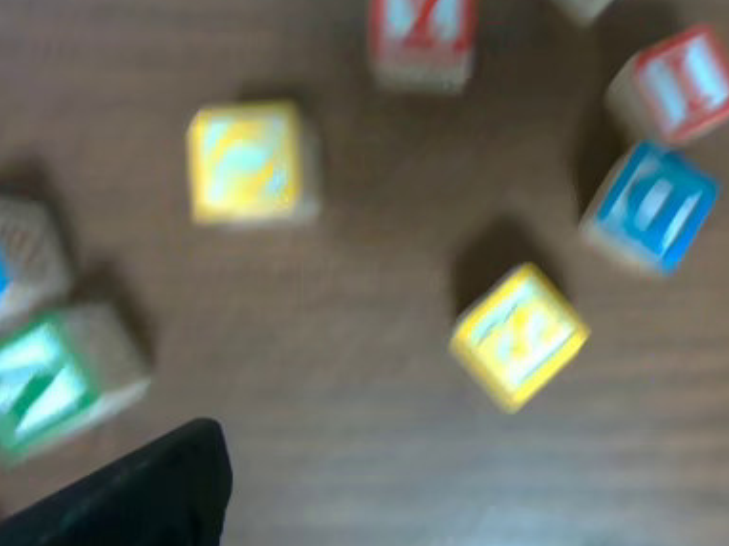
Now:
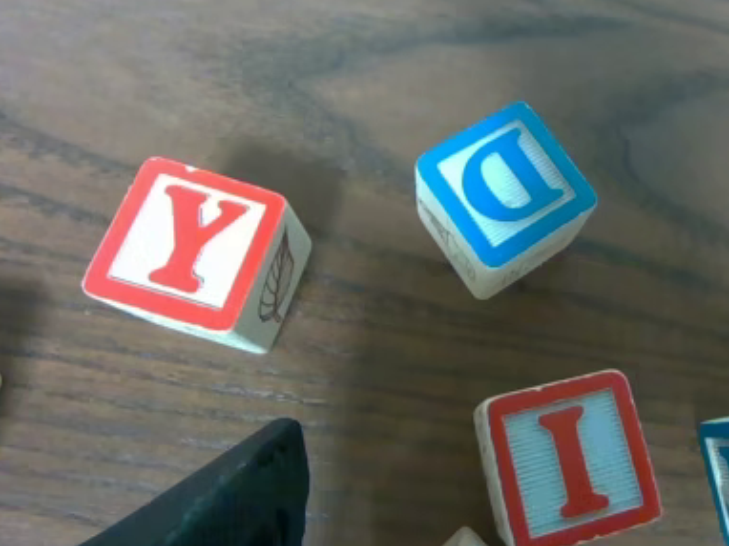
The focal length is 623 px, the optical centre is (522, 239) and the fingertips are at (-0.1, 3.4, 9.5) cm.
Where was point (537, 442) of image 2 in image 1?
[663, 77]
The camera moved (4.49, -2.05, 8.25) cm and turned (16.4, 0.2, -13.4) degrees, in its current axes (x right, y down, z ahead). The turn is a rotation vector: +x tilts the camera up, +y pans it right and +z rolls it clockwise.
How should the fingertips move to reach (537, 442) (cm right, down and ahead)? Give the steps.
In image 1: (663, 77)
Lens distortion: small
With the camera's turn undone = (663, 77) rotated by (-16.4, -0.2, 13.4) degrees = (670, 293)
Disparity in y = 293 - 442 = -149 px
Pixels from centre = 293 - 239 = 54 px
Depth = (focal length · move down - pixels from centre · move ahead) / disparity = (623 · (-2.05) - 54 · 8.25) / (-149) = (-1277.15 - 445.5) / (-149) = -1722.65 / (-149) = 11.6 cm
Right of the camera = (x - centre x) · depth / focal length = (537 - 522) · 11.6 / 623 = 0.3 cm
Down from the camera = (y - centre y) · depth / focal length = (442 - 239) · 11.6 / 623 = 3.8 cm
From the fingertips = (right, down, depth) - fingertips = (0.3, 3.8, 11.6) - (-0.1, 3.4, 9.5) = (0.4, 0.4, 2.1) cm
Between the fingers? no
